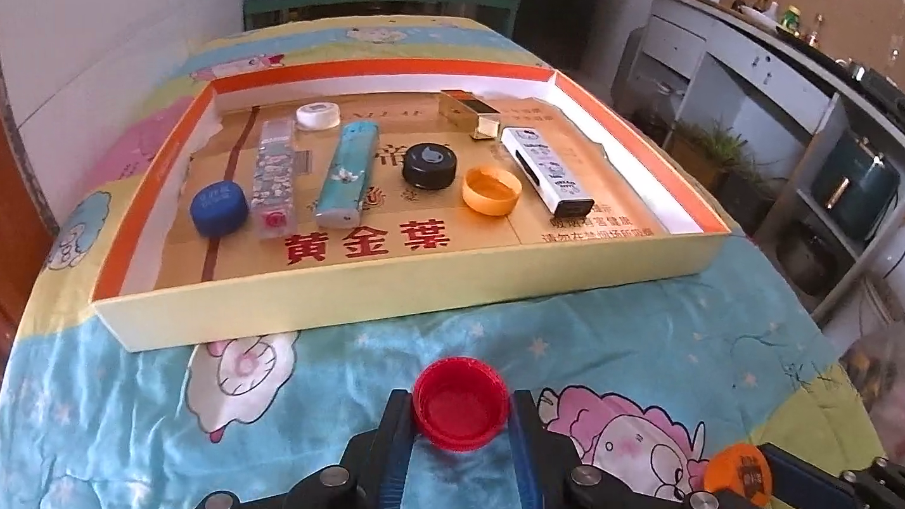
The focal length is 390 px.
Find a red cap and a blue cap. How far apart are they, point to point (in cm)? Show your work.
Red cap: at (462, 399), depth ≈ 13.0 cm
Blue cap: at (218, 207), depth ≈ 15.5 cm
Gap in the image plane ≈ 13.9 cm
Depth gap = 15.5 − 13.0 = 2.5 cm
Total distance = √(gap in the image plane² + depth gap²) = √(13.9² + 2.5²) = 14.1 cm
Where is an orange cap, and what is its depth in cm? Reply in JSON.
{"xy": [740, 468], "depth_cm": 10.4}
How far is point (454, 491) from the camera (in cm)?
11.2
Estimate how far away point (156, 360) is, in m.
0.118
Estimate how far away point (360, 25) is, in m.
0.483
